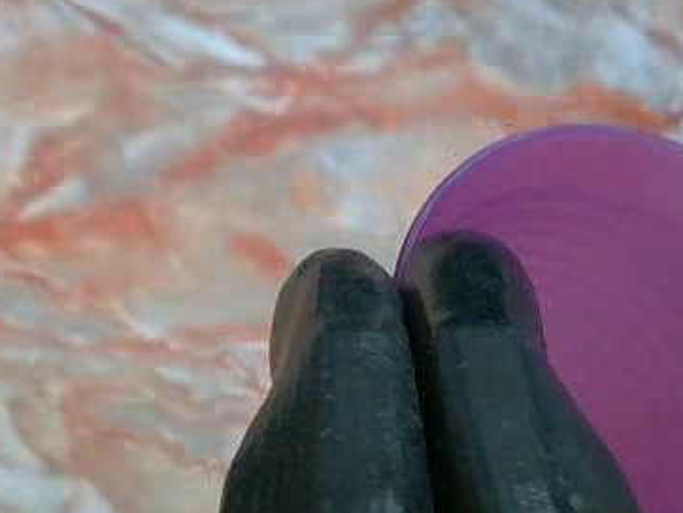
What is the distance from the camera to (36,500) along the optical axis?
20.7 cm

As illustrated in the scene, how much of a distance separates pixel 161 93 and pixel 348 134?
90mm

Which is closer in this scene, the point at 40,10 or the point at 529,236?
the point at 529,236

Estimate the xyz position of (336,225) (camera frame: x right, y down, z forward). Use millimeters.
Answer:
(-2, -14, 314)

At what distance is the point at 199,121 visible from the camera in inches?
13.63

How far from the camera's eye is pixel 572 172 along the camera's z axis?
0.434ft

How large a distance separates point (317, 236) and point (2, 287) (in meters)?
0.12

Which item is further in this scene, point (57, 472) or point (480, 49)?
point (480, 49)

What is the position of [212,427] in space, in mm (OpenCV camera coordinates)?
(-39, 52, 234)

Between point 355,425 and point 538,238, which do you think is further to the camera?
point 538,238

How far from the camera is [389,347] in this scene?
0.07m

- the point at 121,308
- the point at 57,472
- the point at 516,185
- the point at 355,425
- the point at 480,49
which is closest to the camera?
the point at 355,425

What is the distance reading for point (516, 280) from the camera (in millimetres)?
91

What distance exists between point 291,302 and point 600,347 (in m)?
0.08

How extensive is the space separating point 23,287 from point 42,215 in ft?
0.12

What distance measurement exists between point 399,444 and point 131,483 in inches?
6.83

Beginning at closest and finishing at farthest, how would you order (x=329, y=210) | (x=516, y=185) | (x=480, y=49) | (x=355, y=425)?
1. (x=355, y=425)
2. (x=516, y=185)
3. (x=329, y=210)
4. (x=480, y=49)

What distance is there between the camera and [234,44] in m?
0.40

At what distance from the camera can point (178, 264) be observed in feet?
0.92

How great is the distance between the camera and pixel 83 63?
1.181ft

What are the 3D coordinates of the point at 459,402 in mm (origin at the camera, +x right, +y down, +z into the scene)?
(10, 13, 67)

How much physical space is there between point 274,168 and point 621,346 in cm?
21.2

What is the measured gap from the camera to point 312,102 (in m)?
0.38
